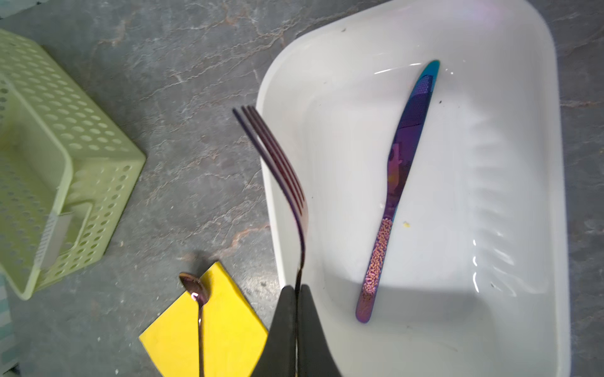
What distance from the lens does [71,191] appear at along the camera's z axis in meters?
0.217

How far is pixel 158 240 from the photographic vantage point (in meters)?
0.291

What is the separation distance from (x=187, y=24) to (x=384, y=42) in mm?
215

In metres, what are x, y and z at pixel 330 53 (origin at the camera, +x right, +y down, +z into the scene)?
(0.025, -0.088, 0.155)

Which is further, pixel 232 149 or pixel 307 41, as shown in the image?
pixel 232 149

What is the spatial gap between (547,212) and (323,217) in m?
0.145

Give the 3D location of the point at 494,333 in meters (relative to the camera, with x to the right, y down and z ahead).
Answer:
(0.150, 0.108, 0.159)

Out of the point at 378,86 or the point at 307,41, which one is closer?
the point at 307,41

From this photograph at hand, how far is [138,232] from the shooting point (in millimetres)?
302

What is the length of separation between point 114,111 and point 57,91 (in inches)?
2.19

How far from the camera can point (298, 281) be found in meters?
0.109

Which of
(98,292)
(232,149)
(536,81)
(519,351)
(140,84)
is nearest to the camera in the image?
(536,81)

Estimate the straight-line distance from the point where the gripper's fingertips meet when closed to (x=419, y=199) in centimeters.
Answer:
14.3

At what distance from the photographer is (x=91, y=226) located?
0.270 metres

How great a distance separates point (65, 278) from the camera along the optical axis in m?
0.376

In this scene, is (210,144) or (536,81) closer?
(536,81)

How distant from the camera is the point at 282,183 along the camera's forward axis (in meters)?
0.080

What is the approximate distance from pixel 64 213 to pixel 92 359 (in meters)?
0.337

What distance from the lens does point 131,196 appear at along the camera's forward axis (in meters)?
0.298

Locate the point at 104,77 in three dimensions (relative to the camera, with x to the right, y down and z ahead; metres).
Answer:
(-0.259, -0.131, 0.285)

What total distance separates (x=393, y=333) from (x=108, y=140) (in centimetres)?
36.9

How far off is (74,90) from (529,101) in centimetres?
46.5

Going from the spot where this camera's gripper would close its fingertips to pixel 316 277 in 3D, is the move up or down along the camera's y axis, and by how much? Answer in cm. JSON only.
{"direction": "down", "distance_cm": 4.0}

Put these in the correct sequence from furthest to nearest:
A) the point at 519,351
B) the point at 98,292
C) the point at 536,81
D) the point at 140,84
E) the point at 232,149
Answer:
1. the point at 98,292
2. the point at 140,84
3. the point at 232,149
4. the point at 519,351
5. the point at 536,81

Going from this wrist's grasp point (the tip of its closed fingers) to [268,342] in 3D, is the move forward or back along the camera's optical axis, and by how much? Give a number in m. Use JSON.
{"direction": "back", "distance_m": 0.030}

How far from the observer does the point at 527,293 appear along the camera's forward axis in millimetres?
136

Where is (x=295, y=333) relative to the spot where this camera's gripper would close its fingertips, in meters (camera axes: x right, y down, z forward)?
(0.001, -0.003, -0.025)
